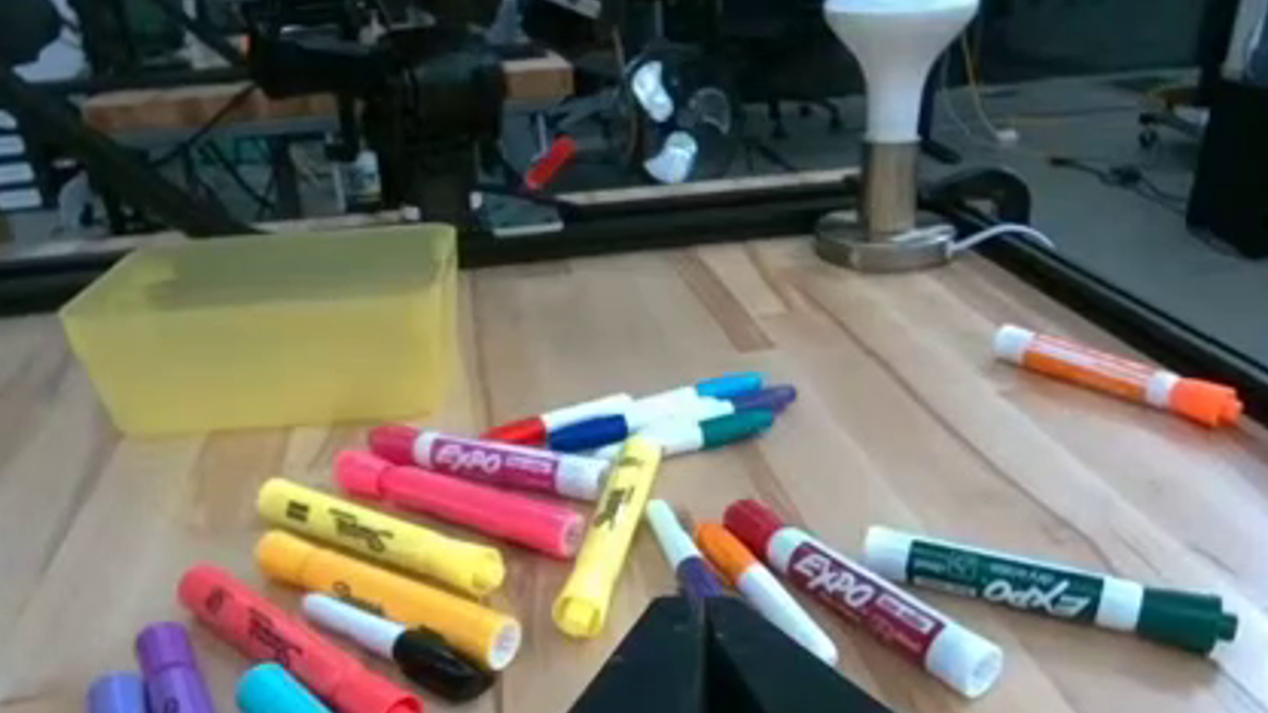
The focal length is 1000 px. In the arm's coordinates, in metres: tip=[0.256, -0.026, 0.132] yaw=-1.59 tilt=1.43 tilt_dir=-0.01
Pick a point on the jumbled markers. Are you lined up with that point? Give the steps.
Jumbled markers: pixel (473, 562)
Going straight down, the gripper lands: below the image
Offset right in the image: about -0.074 m
Offset up in the image: about 0.222 m
Image right, in the arm's axes = (cos(yaw), sin(yaw)) = (cos(-1.59), sin(-1.59)) = (-0.019, -1.000)
Image up, in the arm's axes = (-sin(yaw), cos(yaw)) = (1.000, -0.019)
Move = offset right * image right + offset up * image up = -0.074 * (-0.019, -1.000) + 0.222 * (1.000, -0.019) = (0.223, 0.070) m
Target = tip + move = (0.256, -0.026) + (0.223, 0.070) = (0.479, 0.044) m
Distance to move = sqrt(0.223^2 + 0.070^2) = 0.234 m
Lined up (within 0.02 m)? 0.234 >= 0.02, so no
